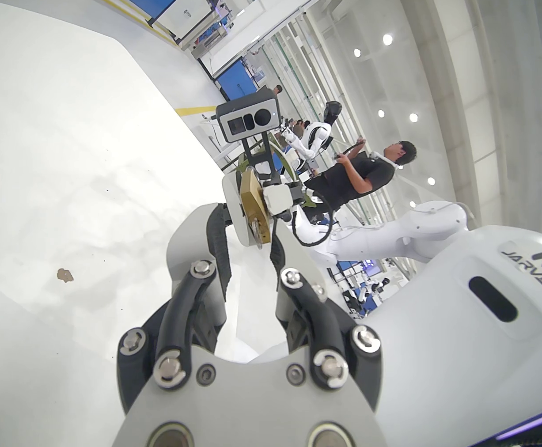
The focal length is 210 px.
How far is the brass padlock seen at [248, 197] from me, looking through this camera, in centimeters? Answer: 13.1 centimeters.
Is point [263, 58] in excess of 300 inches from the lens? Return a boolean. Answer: false
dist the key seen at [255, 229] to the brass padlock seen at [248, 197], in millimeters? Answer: Around 24 millimeters, point to point.
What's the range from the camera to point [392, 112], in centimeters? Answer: Around 474.6 centimeters.
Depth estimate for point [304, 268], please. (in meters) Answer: Roughly 0.095 meters.
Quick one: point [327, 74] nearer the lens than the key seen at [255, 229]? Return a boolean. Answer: false
